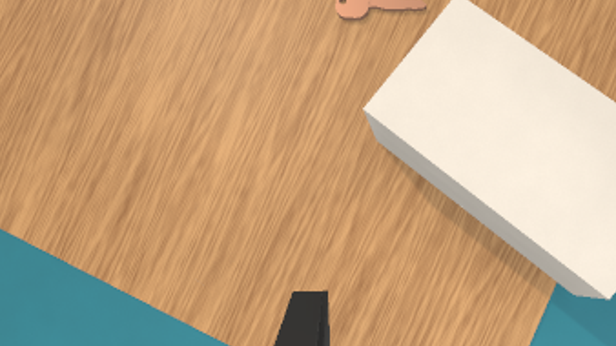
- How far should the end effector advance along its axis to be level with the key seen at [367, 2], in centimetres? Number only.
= 21.0
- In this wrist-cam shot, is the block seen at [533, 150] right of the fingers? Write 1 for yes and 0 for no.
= 1
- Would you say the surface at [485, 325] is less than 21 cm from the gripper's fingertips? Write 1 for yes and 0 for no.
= 1
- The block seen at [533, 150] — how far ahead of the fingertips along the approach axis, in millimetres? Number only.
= 105
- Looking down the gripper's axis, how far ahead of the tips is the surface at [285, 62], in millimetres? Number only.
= 200
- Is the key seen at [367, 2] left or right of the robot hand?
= left
